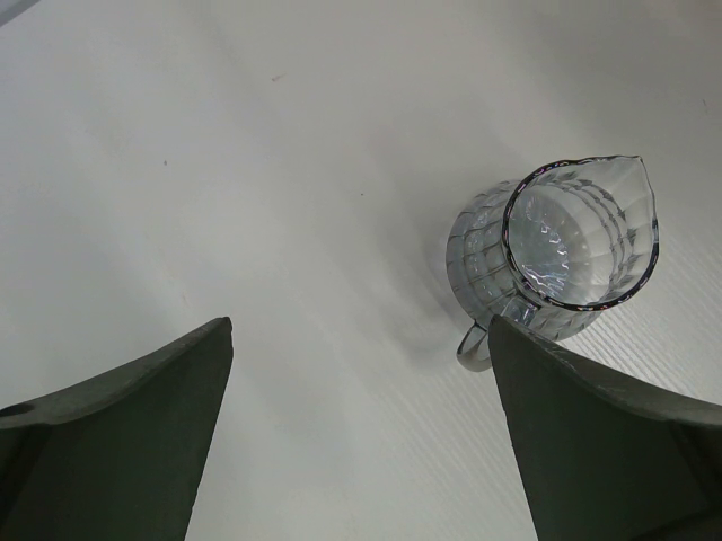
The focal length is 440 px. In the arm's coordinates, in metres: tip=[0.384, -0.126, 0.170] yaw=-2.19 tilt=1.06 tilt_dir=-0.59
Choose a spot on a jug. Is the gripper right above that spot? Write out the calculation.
Jug: at (549, 248)
Going straight down, the gripper lands at: (376, 340)
Error right in the picture ~ 0.122 m
Error up in the picture ~ 0.062 m
Picture right, in the arm's axes = (cos(yaw), sin(yaw)) = (cos(-2.19), sin(-2.19)) = (-0.580, -0.814)
Picture up, in the arm's axes = (-sin(yaw), cos(yaw)) = (0.814, -0.580)
Move = error right * picture right + error up * picture up = 0.122 * (-0.580, -0.814) + 0.062 * (0.814, -0.580) = (-0.020, -0.135) m
Target = tip + move = (0.384, -0.126) + (-0.020, -0.135) = (0.364, -0.261) m
Length of the move = sqrt((-0.020)**2 + (-0.135)**2) = 0.136 m
Lined up (within 0.02 m)? 0.136 >= 0.02, so no
